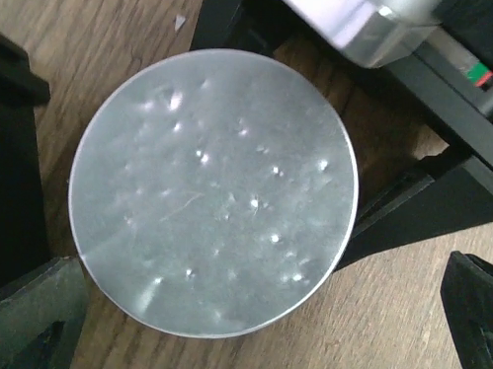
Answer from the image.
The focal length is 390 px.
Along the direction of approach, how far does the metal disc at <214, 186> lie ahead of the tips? 0.022 m.
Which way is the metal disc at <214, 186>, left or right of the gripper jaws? Left.
